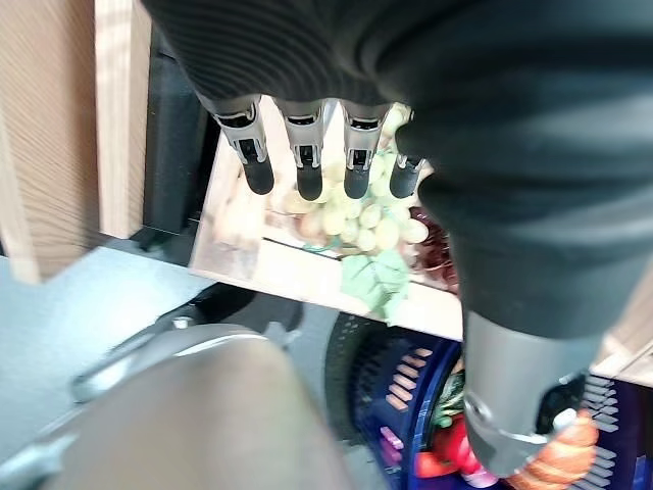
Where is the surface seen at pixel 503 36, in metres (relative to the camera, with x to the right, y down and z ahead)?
(0.020, -0.026, 0.037)

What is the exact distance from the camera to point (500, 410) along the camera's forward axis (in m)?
0.073

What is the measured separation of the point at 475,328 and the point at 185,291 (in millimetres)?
601

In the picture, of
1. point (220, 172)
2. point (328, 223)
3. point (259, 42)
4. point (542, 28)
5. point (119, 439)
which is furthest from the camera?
point (328, 223)

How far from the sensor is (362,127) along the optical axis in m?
0.129

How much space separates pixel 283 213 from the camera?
0.259 metres

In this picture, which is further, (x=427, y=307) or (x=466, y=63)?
(x=427, y=307)

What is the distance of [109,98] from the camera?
0.529 ft

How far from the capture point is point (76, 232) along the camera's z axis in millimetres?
203

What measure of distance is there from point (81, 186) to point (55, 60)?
71 millimetres

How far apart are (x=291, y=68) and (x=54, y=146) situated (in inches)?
6.37

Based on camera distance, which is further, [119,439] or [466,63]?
[119,439]

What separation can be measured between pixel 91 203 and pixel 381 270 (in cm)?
21.2

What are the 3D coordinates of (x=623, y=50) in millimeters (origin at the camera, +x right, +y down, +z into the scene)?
(31, -23, 33)

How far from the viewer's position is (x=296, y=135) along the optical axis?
0.140 m

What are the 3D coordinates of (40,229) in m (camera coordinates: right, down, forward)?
(-0.162, -0.020, 0.177)

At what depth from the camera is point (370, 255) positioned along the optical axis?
0.276 m

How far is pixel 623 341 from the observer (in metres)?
0.320

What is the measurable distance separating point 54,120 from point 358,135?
14.8 cm

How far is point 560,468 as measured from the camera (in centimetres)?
46.0

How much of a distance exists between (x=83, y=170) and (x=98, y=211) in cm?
3.6

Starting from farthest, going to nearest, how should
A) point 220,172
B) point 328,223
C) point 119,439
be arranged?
point 328,223
point 220,172
point 119,439

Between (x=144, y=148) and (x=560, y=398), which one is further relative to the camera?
(x=144, y=148)
